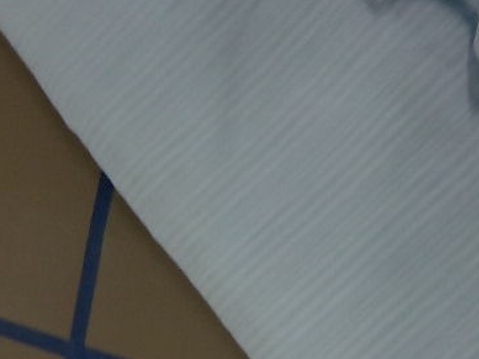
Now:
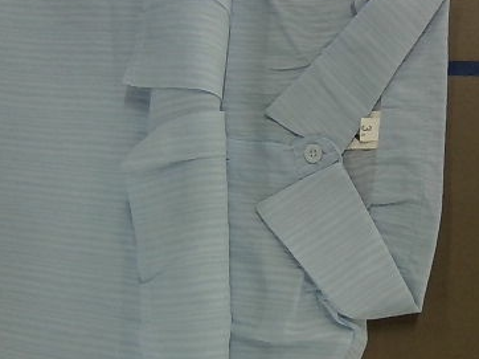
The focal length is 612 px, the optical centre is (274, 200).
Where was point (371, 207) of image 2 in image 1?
out of view
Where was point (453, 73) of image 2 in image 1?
out of view
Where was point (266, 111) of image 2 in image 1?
out of view
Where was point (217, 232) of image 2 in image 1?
out of view
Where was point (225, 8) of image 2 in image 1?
out of view
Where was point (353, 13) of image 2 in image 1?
out of view
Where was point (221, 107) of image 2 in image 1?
out of view
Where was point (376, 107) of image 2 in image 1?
out of view
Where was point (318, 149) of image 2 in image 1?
out of view
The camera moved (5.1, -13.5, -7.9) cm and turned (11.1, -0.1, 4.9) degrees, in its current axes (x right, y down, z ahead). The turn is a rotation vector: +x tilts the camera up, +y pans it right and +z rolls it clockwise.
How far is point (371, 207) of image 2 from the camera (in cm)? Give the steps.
In image 1: out of view, so can't triangulate
Depth by eye ≈ 38.5 cm
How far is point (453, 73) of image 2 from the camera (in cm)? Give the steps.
In image 1: out of view, so can't triangulate
Depth by eye ≈ 38.6 cm
